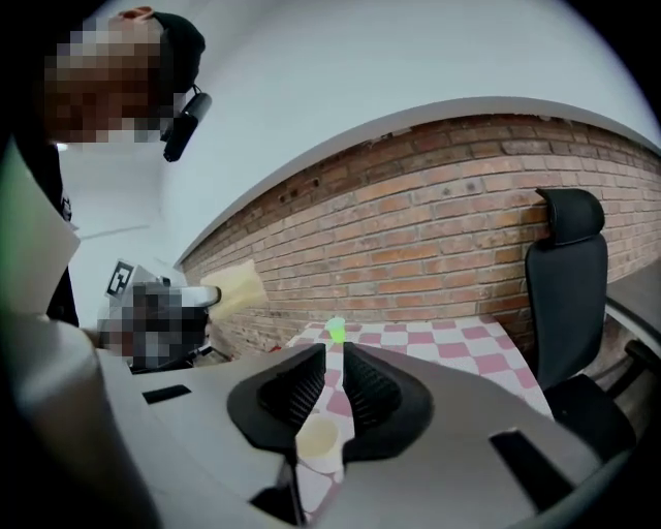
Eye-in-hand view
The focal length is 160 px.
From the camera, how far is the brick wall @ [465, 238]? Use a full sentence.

The photo places the brick wall @ [465, 238] at a depth of 42.1 centimeters.

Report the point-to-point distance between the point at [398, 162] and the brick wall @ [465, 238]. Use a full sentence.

The segment joining the point at [398, 162] and the brick wall @ [465, 238] has a length of 34.6 centimeters.

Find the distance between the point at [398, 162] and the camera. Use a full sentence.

From where the picture was taken, the point at [398, 162] is about 46.4 centimeters away.

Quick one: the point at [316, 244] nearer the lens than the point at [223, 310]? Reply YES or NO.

NO

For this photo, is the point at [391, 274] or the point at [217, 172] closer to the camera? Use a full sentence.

When the point at [391, 274] and the point at [217, 172] are compared by distance to the camera, the closer is the point at [391, 274].

